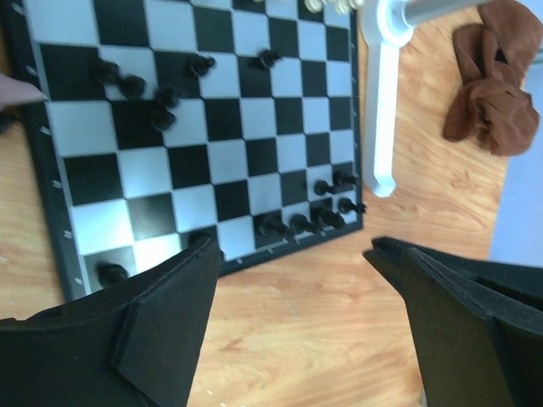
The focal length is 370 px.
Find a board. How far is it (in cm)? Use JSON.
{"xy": [145, 186], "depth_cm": 25.2}
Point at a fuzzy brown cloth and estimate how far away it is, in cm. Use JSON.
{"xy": [492, 114], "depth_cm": 50.9}
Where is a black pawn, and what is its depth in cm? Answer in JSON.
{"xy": [347, 207], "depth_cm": 37.4}
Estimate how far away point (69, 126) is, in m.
0.219
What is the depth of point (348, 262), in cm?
42.3
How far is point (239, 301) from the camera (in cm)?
33.5
